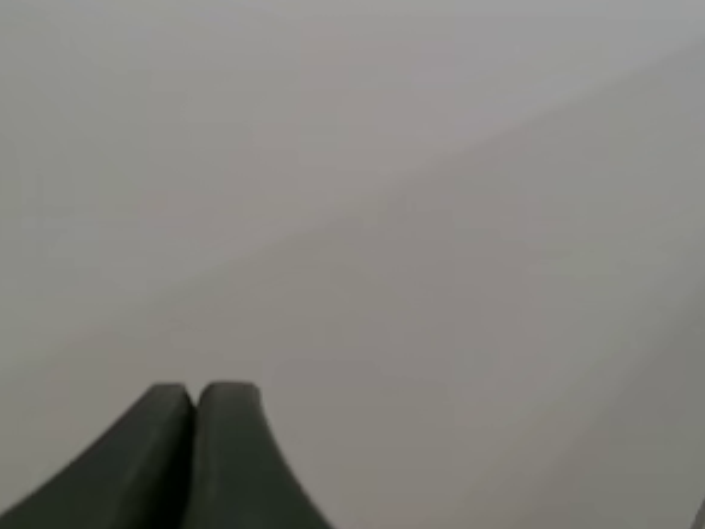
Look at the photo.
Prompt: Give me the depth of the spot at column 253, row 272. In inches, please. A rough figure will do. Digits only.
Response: 18

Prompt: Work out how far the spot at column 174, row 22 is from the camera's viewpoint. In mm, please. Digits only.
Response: 381

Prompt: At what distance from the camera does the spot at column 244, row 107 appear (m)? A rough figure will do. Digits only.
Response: 0.41

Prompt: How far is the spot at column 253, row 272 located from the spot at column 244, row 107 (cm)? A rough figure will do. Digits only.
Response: 9

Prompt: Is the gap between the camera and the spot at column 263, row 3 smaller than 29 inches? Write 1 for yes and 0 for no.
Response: 1

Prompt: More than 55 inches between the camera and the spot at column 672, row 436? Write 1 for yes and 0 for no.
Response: 0

